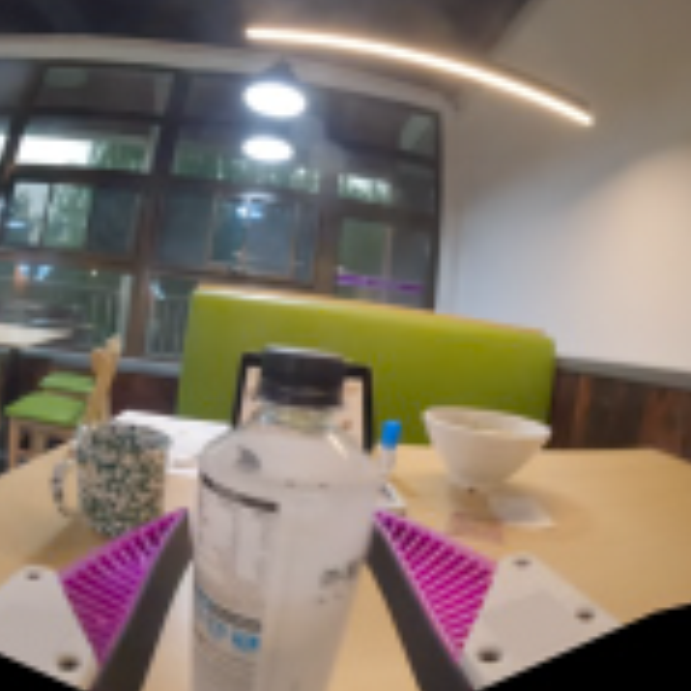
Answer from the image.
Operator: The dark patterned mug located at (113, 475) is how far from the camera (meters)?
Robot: 0.294
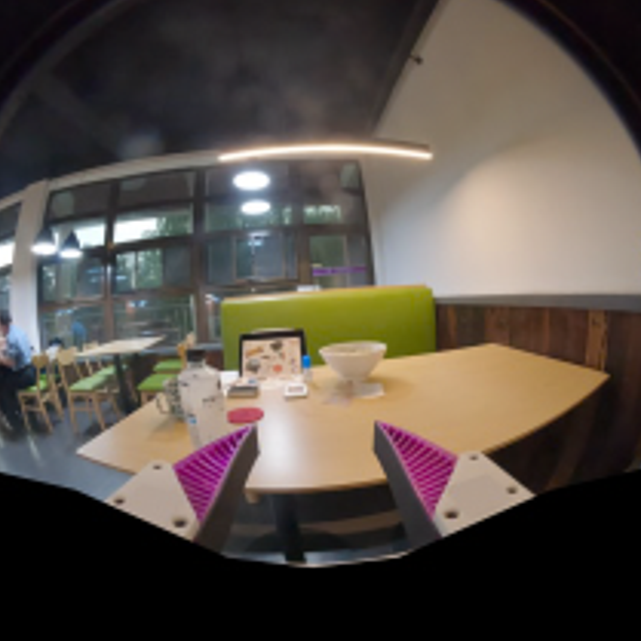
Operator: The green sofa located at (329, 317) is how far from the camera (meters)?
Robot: 1.525
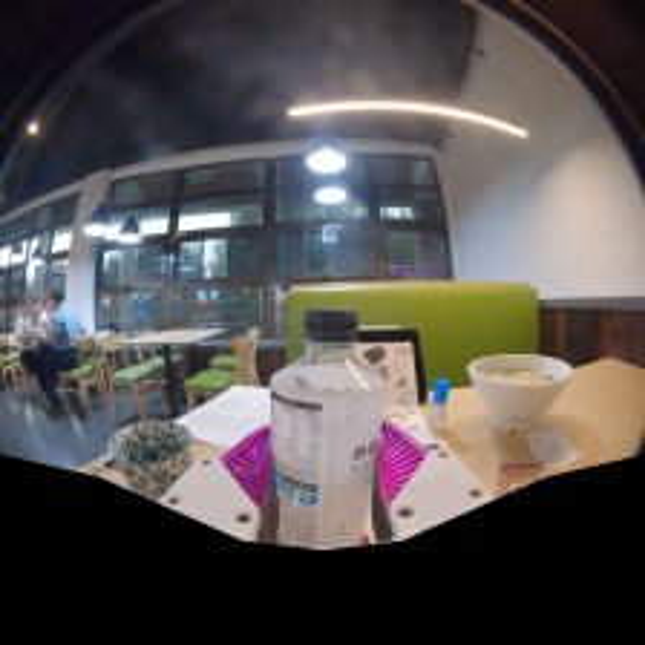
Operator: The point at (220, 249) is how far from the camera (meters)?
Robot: 2.935
